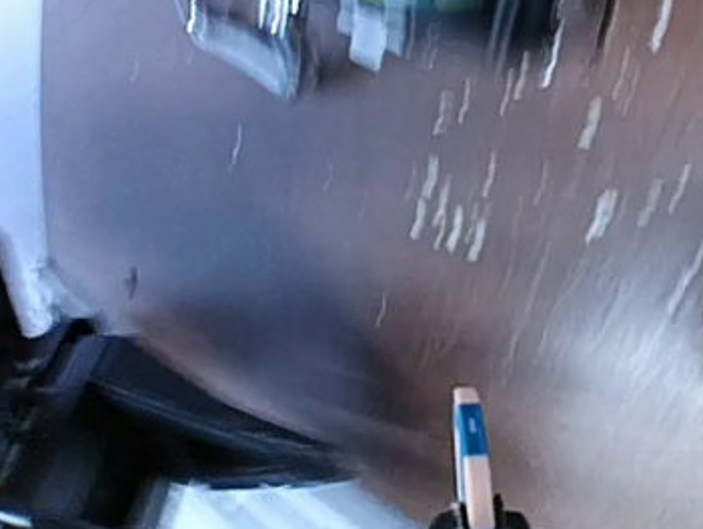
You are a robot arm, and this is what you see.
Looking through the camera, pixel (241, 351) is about 0.30 meters away.
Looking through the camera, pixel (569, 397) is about 0.16 meters away.
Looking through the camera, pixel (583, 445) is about 0.16 meters away.
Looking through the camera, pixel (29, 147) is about 0.68 meters away.
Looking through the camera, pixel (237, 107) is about 0.28 meters away.
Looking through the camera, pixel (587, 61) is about 0.14 meters away.
